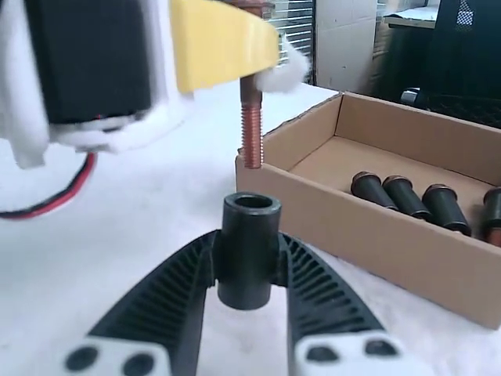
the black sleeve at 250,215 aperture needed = 2.1 cm
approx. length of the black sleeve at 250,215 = 4.1 cm
